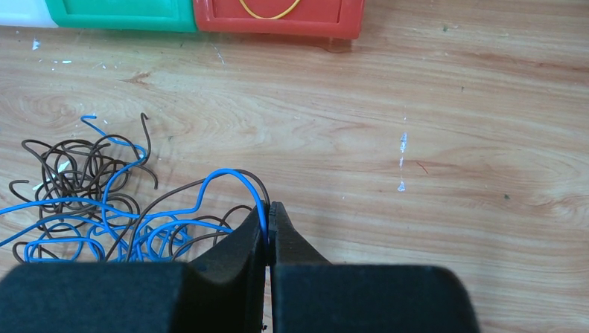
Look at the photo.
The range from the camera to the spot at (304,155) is 0.23 metres.
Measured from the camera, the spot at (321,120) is 0.23 metres away.
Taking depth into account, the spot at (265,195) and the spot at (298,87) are 0.09 metres apart.
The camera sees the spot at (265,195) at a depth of 0.22 metres.
